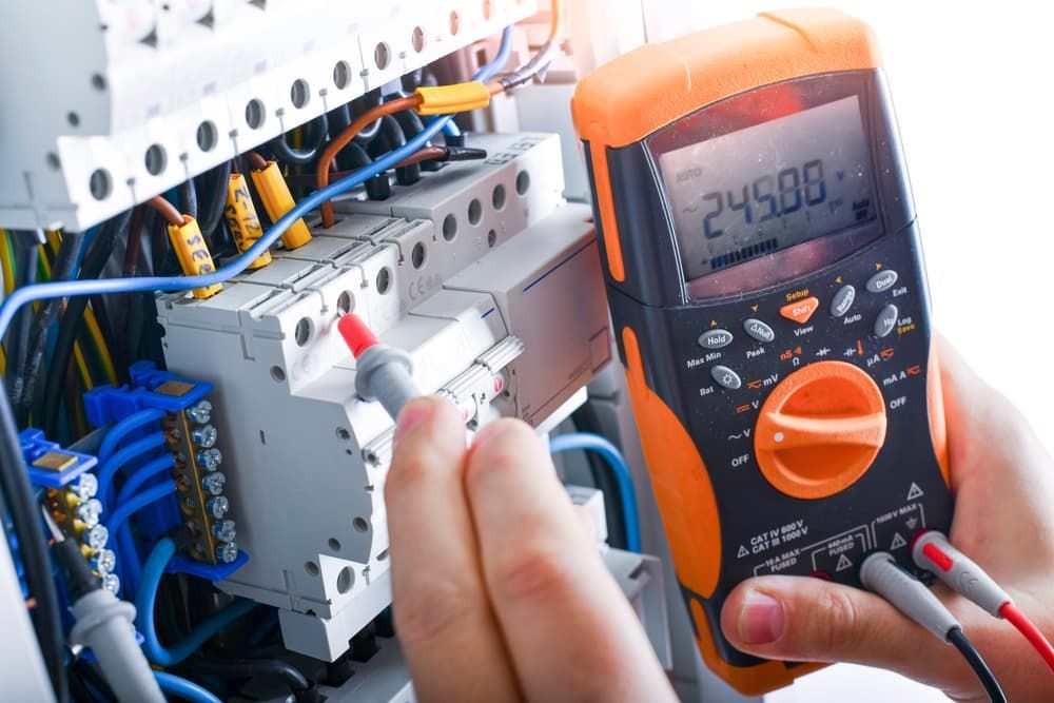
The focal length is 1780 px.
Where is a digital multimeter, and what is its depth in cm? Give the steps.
Pixel: (767, 305)
Endpoints: (730, 25), (809, 668)
Size in the image = √((809 - 730)² + (668 - 25)²) = 648 px
Real size ≈ 21.4 cm
Distance from the camera = focal length × real size / size in the image = 1780 × 21.4 / 648 = 58.8 cm
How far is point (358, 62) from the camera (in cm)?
54.2
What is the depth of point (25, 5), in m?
0.43
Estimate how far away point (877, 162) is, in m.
0.59
